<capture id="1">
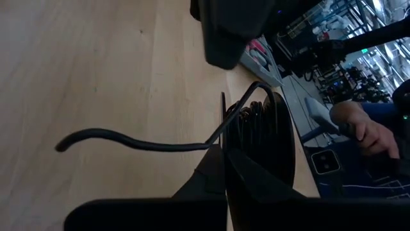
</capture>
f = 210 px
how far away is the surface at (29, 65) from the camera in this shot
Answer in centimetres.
About 12 centimetres.

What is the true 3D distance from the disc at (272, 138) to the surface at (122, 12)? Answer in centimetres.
That's roughly 19 centimetres.

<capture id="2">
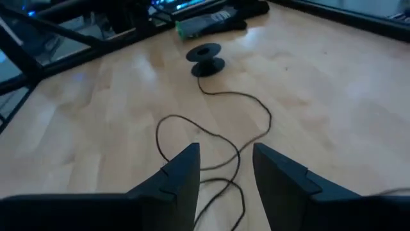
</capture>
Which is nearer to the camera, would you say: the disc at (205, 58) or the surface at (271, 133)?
It's the surface at (271, 133).

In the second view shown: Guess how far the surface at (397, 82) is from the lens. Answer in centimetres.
About 25 centimetres from the camera.

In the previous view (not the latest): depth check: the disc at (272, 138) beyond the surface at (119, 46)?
No

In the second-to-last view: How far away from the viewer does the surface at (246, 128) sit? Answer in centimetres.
I'd estimate 13 centimetres.

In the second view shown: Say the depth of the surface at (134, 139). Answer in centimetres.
I'd say 30 centimetres.

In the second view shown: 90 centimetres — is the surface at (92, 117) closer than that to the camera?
Yes

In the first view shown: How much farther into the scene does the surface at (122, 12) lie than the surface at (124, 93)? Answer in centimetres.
I'd say 4 centimetres.

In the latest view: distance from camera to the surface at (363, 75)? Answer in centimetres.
Around 27 centimetres.

